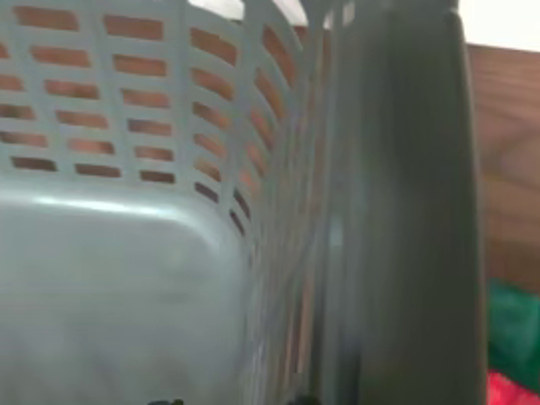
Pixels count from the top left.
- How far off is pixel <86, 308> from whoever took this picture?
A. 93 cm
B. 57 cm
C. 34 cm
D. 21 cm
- C.
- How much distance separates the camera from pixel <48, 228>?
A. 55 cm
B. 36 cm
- B.
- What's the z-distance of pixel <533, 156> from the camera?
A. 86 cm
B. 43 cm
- B.
